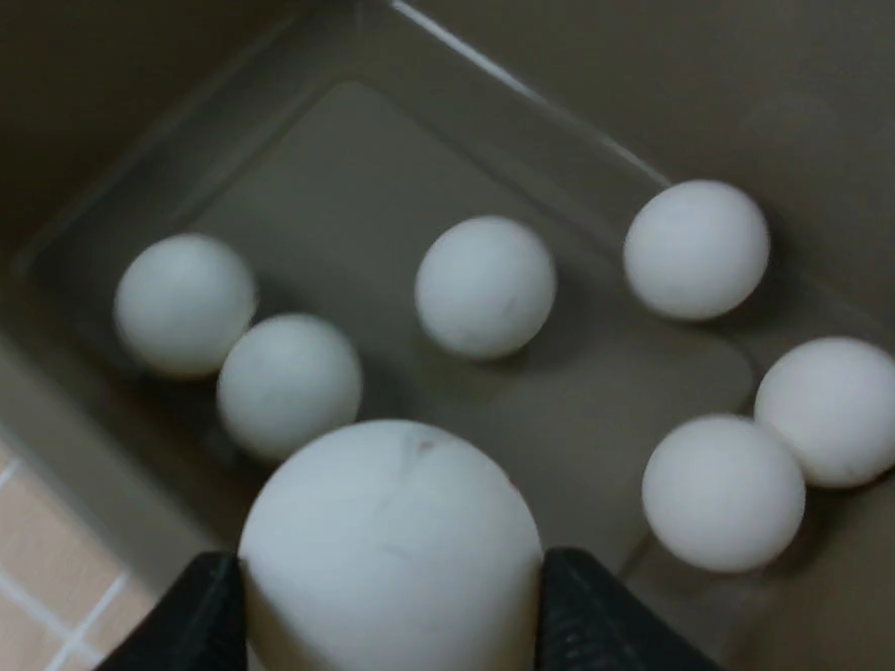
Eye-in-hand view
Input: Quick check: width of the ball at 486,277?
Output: 3.9 centimetres
